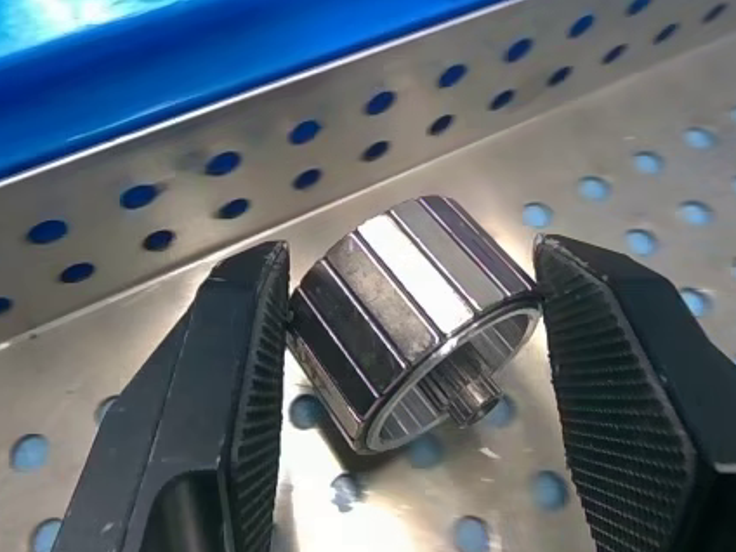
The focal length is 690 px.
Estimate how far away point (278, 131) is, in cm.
12.1
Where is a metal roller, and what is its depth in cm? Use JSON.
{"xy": [414, 309], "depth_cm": 8.9}
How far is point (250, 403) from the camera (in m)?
0.066
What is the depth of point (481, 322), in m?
0.088
